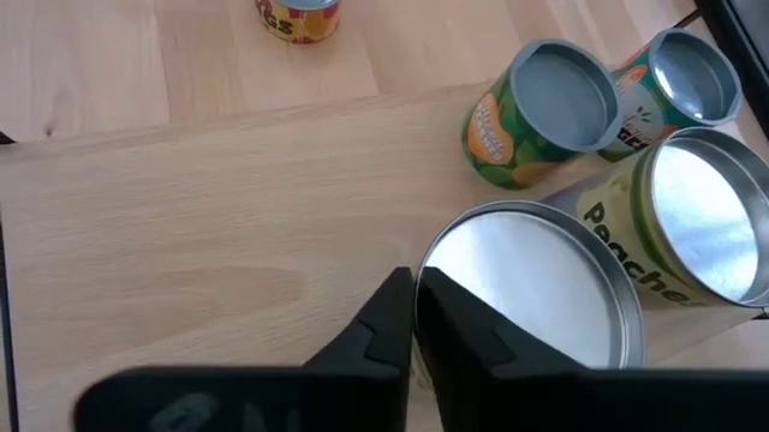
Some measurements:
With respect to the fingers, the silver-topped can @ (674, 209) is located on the right.
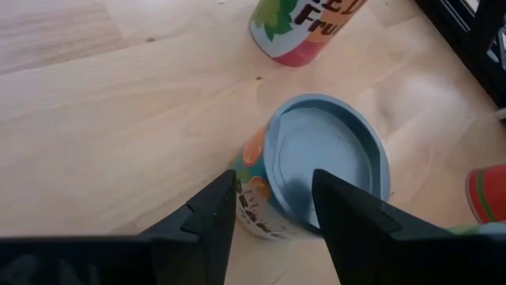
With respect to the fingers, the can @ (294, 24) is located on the right.
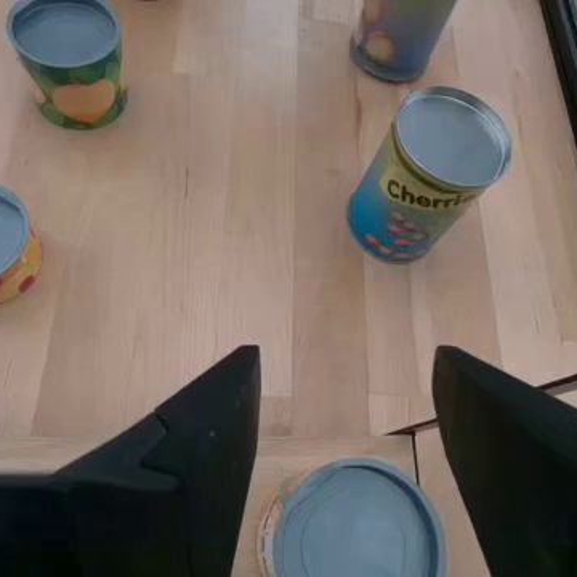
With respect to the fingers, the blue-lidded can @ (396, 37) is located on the right.
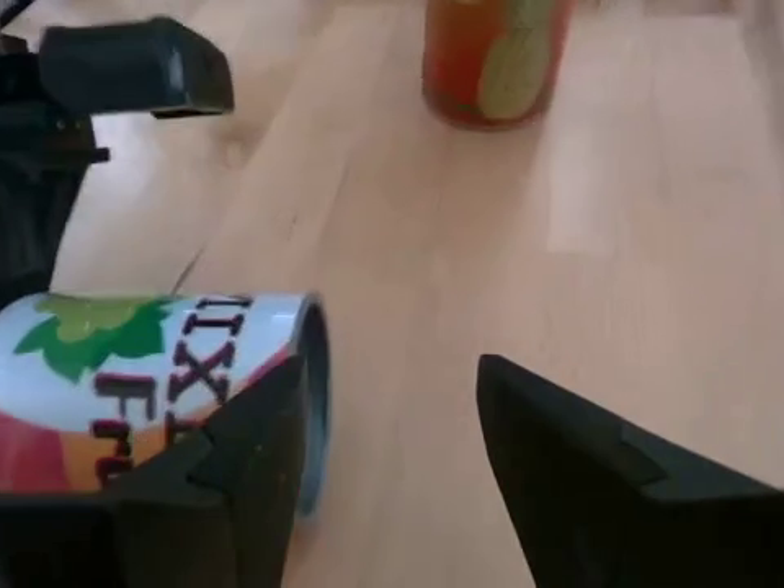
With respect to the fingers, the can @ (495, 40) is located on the right.
